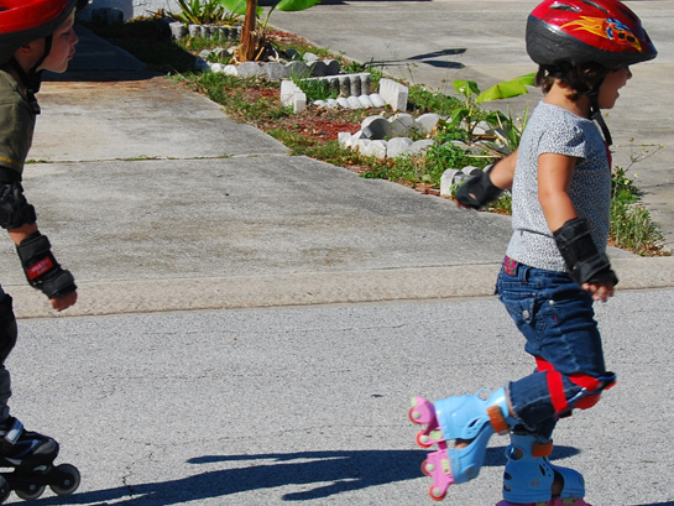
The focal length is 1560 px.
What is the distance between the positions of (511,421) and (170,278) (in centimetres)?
312

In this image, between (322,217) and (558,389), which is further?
(322,217)

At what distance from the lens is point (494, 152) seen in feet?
31.6

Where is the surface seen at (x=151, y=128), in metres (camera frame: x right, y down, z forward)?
(-1.22, -0.82, 10.30)

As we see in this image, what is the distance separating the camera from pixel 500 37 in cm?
1431

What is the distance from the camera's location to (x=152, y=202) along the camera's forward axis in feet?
27.9

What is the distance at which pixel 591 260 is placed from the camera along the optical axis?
3997 mm

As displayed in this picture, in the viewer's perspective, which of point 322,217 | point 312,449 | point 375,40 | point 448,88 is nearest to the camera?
point 312,449

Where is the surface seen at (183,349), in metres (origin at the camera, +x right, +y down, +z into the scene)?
(-0.61, 0.39, 6.24)

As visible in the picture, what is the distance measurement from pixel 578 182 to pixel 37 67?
1525 millimetres

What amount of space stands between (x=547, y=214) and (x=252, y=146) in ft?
19.4

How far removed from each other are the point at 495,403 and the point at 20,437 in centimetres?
139

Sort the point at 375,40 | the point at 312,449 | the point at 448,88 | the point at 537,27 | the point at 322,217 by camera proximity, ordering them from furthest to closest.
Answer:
1. the point at 375,40
2. the point at 448,88
3. the point at 322,217
4. the point at 312,449
5. the point at 537,27

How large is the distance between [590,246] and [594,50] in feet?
1.86

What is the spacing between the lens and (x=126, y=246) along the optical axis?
7682mm

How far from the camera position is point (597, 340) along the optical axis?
14.2ft

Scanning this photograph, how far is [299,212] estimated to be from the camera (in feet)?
27.5

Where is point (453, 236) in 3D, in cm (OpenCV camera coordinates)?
(60, -8, 801)

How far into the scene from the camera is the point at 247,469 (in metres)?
4.92

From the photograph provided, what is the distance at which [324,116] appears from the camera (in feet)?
35.3

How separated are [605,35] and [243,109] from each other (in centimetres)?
677

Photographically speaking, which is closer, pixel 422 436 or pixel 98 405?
pixel 422 436
